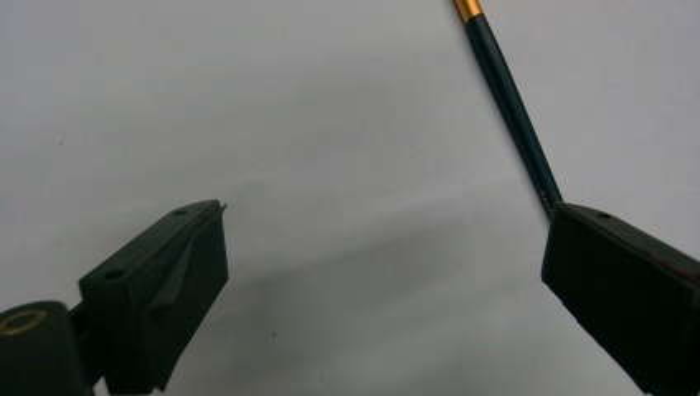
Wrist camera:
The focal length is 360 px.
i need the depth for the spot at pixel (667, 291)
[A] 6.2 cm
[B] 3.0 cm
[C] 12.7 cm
A
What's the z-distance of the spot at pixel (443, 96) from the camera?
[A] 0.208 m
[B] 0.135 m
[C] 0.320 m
B
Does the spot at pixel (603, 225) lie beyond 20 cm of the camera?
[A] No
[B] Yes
A
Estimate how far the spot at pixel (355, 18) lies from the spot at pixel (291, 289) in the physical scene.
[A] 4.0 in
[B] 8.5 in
A
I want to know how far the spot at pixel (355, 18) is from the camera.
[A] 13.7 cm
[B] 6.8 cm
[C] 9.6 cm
A
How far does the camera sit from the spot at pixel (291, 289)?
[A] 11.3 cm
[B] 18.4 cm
A
